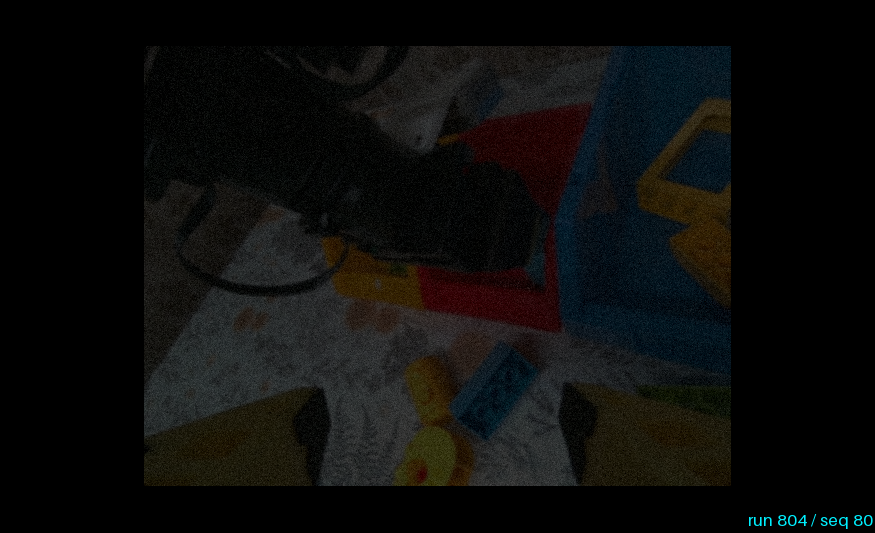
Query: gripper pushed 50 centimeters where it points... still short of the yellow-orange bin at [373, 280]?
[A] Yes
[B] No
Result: B
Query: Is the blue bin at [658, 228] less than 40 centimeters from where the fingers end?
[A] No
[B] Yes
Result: B
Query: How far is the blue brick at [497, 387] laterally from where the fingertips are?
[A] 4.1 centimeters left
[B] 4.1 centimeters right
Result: B
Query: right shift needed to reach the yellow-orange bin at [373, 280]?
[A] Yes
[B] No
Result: B
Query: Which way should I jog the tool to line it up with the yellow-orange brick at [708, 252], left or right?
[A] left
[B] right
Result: B
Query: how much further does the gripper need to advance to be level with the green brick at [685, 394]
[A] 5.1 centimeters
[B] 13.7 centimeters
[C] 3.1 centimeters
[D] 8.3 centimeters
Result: D
